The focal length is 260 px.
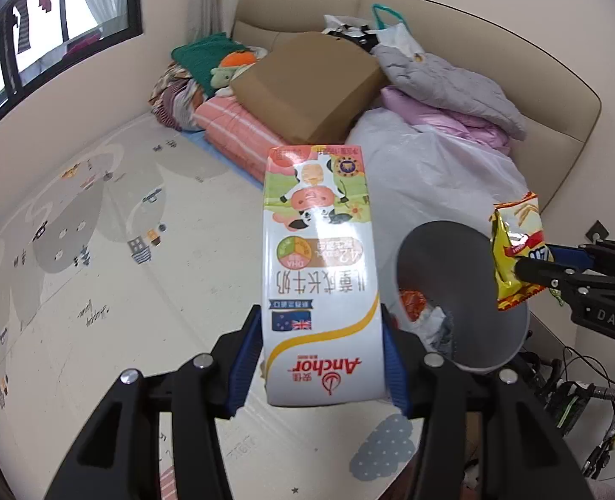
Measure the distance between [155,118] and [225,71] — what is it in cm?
57.1

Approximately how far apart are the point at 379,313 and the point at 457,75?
0.601 meters

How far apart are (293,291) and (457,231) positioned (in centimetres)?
34.3

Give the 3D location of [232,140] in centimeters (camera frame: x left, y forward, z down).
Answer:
(22.9, 71.5, -32.7)

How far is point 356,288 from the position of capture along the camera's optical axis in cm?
10.1

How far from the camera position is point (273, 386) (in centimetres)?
9.0

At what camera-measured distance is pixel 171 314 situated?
0.516 m

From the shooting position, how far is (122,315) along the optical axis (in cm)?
49.6

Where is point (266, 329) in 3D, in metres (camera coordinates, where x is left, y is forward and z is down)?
(0.016, 0.096, 0.030)

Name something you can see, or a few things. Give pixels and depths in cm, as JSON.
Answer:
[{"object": "white Anchor milk carton", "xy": [318, 276], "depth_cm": 10.2}, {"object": "bag", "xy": [515, 251], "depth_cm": 14.5}, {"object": "bin", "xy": [458, 293], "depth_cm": 43.3}]

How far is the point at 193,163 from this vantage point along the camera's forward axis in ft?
2.713

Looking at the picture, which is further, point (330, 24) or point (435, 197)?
point (330, 24)

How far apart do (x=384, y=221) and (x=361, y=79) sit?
32.8 cm

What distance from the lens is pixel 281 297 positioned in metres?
0.100

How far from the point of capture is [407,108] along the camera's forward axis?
45.7 cm

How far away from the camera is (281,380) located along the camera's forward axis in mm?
90

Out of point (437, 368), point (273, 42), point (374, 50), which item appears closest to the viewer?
point (437, 368)

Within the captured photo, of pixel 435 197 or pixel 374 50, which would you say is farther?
pixel 374 50
